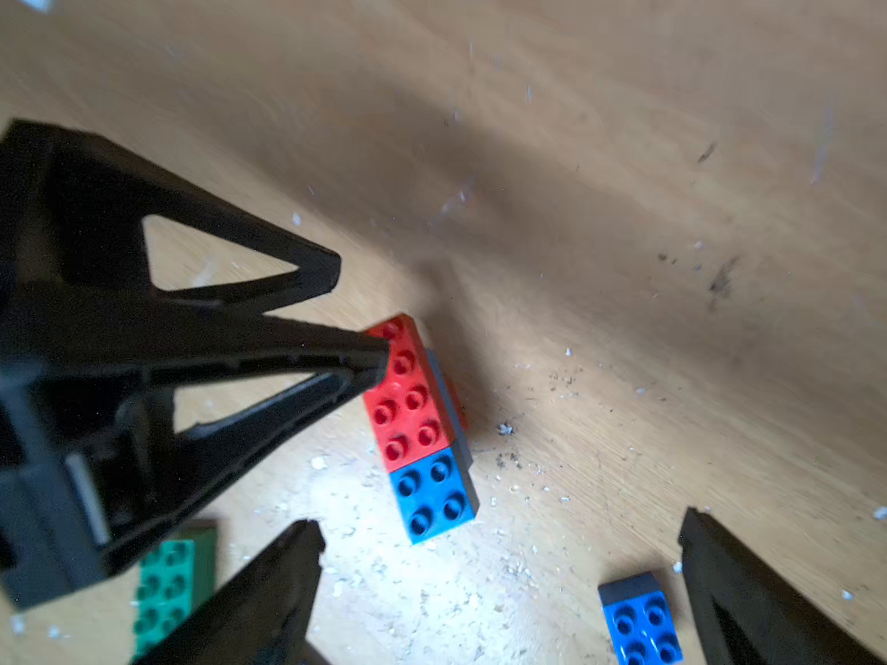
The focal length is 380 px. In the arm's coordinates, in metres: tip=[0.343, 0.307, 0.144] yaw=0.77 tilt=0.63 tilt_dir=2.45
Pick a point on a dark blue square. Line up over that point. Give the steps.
Dark blue square: at (639, 623)
Spot straight below the gripper: (507, 453)
Error right in the picture ≈ 0.065 m
Error up in the picture ≈ -0.072 m
Picture right, in the arm's axes = (cos(yaw), sin(yaw)) = (cos(0.77), sin(0.77)) = (0.718, 0.696)
Picture up, in the arm's axes = (-sin(yaw), cos(yaw)) = (-0.696, 0.718)
Move = error right × picture right + error up × picture up = 0.065 × (0.718, 0.696) + (-0.072) × (-0.696, 0.718) = (0.097, -0.006) m
Target = tip + move = (0.343, 0.307) + (0.097, -0.006) = (0.440, 0.301) m
Distance to move = √(0.097² + (-0.006)²) = 0.097 m
Already lined up (within 0.02 m)? 0.097 ≥ 0.02, so no
